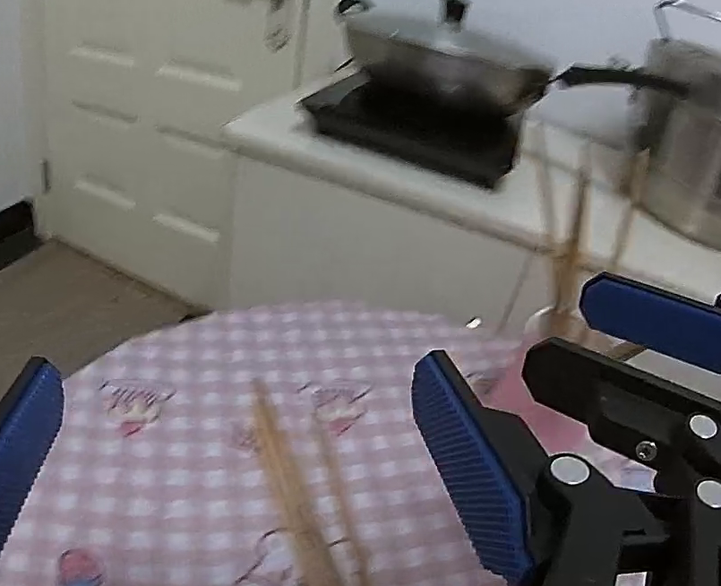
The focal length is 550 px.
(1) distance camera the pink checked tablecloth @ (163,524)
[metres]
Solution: Approx. 0.31 metres
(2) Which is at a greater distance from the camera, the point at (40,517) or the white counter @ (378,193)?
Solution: The white counter @ (378,193)
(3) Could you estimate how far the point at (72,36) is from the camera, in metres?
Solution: Approx. 1.23 metres
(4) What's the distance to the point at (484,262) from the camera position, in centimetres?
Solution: Approx. 63 centimetres
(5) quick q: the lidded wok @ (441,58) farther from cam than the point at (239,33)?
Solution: No
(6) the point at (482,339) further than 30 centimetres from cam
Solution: Yes
